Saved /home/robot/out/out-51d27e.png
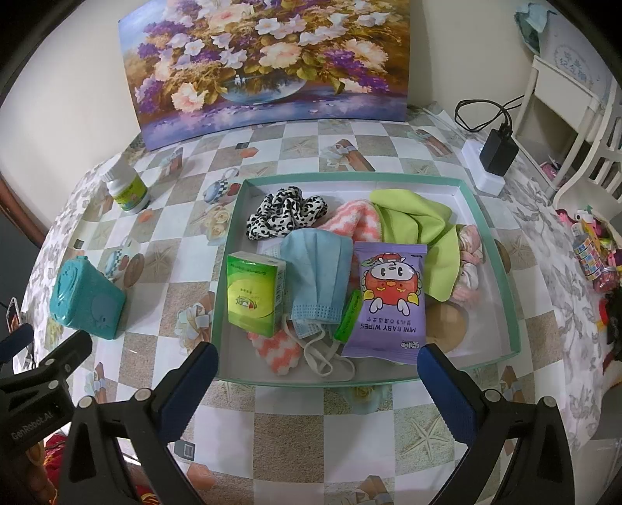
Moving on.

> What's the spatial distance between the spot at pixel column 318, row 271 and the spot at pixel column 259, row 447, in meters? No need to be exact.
Looks like 0.17 m.
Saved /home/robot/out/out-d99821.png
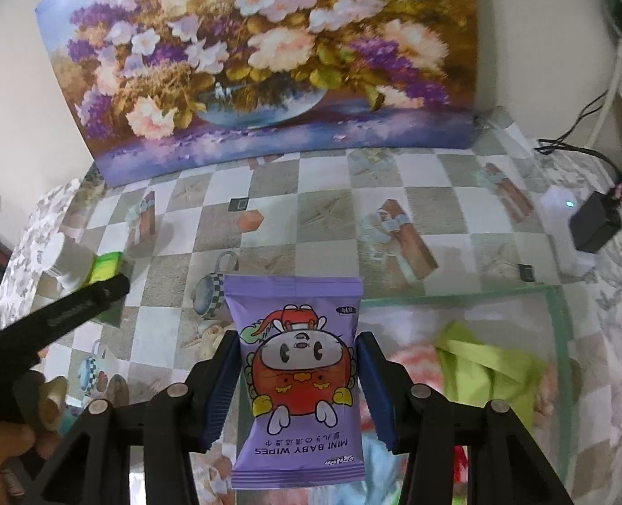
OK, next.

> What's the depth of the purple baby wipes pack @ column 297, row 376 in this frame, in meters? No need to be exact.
That's 0.10 m.
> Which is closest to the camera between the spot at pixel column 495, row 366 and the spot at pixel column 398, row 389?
The spot at pixel column 398, row 389.
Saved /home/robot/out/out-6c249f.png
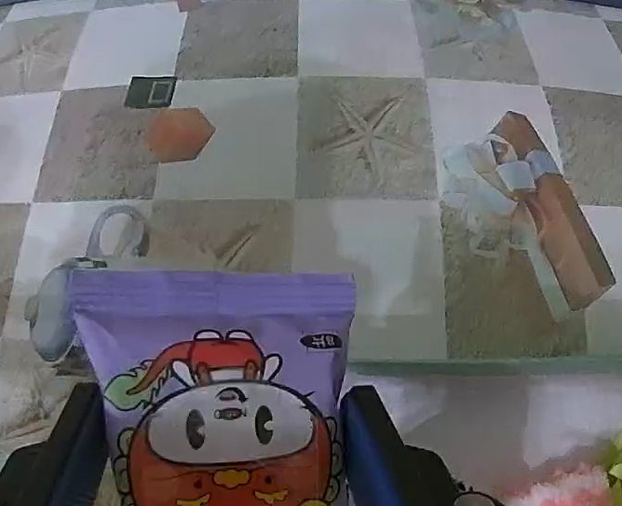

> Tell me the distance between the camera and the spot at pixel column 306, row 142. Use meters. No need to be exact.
Around 0.25 m.
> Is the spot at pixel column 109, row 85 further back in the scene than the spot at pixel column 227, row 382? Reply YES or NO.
YES
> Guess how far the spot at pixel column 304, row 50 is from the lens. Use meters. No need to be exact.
It's 0.28 m away.
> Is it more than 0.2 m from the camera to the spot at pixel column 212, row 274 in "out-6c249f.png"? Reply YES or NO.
NO
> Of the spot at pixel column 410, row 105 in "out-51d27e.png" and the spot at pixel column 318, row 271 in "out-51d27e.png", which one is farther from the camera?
The spot at pixel column 410, row 105 in "out-51d27e.png" is the more distant one.
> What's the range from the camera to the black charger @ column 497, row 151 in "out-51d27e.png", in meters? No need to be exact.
Estimated at 0.24 m.
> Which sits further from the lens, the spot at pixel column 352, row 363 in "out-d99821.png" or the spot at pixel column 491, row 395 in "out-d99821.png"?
The spot at pixel column 491, row 395 in "out-d99821.png" is further away.
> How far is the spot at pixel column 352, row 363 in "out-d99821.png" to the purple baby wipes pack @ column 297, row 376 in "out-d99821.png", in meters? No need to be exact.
Straight line: 0.02 m.
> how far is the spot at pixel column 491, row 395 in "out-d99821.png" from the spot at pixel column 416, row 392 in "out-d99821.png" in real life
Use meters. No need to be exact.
They're about 0.16 m apart.
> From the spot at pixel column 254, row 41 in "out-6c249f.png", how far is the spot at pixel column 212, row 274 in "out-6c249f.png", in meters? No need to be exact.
Approximately 0.20 m.
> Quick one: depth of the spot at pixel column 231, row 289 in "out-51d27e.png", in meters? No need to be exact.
The camera is 0.19 m from the spot at pixel column 231, row 289 in "out-51d27e.png".
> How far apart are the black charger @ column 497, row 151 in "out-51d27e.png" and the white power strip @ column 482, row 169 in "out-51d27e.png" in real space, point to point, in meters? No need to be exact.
Estimated: 0.05 m.
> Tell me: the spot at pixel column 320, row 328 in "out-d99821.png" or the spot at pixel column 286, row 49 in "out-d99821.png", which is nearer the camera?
The spot at pixel column 320, row 328 in "out-d99821.png" is the nearer one.
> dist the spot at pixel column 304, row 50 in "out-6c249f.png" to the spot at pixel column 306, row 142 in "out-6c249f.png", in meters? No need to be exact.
It comes to 0.06 m.
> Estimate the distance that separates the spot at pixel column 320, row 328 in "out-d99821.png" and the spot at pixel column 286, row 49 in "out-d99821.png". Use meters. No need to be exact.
That's roughly 0.31 m.
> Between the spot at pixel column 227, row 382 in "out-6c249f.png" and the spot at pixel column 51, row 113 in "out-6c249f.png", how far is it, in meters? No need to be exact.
My estimate is 0.22 m.
